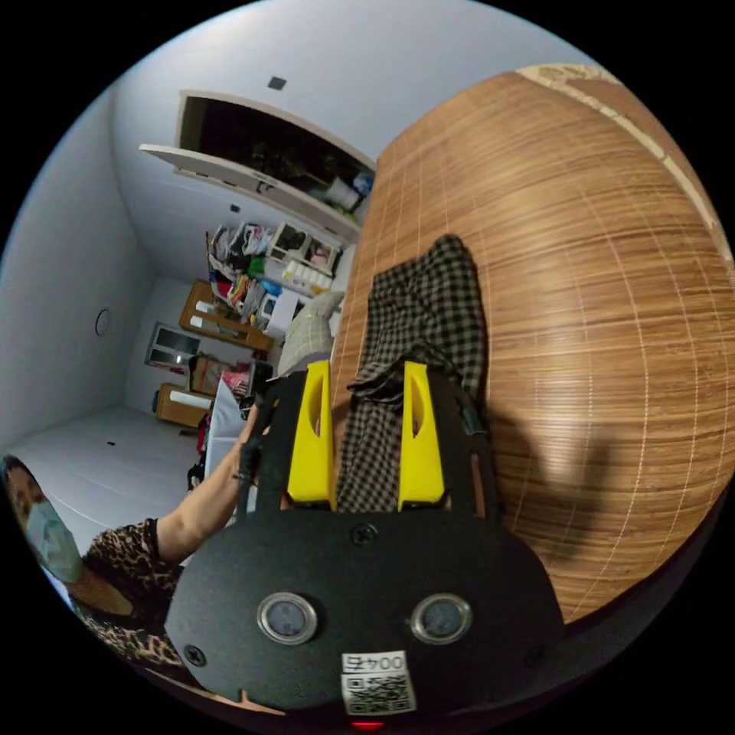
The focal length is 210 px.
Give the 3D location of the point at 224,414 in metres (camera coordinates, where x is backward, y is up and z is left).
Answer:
(-1.322, -0.296, 1.034)

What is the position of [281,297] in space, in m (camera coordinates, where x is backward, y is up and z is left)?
(-2.777, 1.071, 1.231)

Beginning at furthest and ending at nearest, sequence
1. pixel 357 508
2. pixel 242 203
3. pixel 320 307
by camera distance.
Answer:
1. pixel 242 203
2. pixel 320 307
3. pixel 357 508

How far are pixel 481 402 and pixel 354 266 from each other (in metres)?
0.629

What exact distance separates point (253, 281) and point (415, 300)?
9.866 ft

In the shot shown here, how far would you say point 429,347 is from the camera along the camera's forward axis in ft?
1.116

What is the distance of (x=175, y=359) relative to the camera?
378.0cm

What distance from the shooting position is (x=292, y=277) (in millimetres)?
2616

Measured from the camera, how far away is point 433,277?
0.342 m

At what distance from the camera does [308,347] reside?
108.0cm

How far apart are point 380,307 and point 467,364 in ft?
0.828

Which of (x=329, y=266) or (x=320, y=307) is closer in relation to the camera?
(x=320, y=307)

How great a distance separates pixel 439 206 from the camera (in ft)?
1.413

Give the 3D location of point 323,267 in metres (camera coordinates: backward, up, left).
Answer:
(-2.711, 1.455, 0.619)

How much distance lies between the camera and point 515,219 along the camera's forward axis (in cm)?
27.0

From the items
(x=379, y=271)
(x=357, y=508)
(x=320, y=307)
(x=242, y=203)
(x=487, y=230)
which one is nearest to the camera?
(x=487, y=230)

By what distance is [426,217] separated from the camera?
46.5 cm

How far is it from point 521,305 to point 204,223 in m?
4.056

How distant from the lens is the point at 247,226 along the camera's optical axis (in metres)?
2.330

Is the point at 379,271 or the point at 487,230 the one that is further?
the point at 379,271

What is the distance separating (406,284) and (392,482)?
378mm

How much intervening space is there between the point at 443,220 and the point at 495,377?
1.288 ft

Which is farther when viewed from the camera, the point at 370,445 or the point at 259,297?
the point at 259,297
